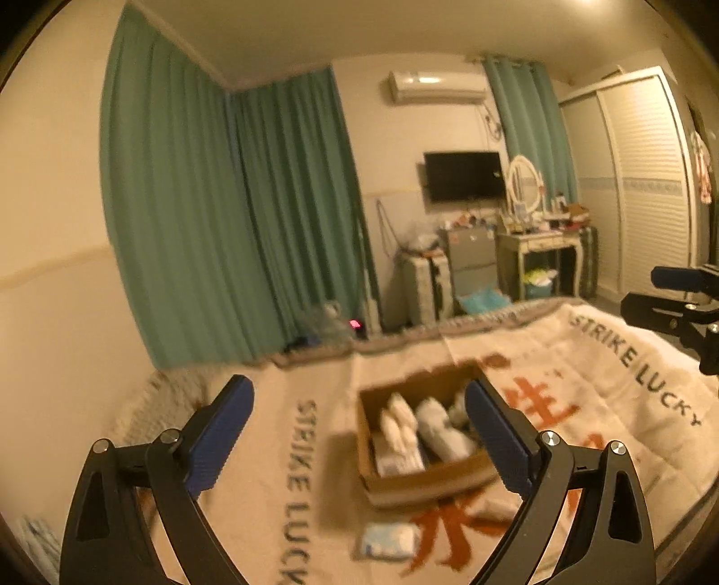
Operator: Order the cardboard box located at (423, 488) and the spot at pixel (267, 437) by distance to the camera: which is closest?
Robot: The cardboard box located at (423, 488).
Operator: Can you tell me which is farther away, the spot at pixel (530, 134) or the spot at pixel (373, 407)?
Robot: The spot at pixel (530, 134).
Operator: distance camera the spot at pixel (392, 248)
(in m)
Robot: 2.25 meters.
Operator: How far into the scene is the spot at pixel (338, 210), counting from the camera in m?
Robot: 2.19 meters.
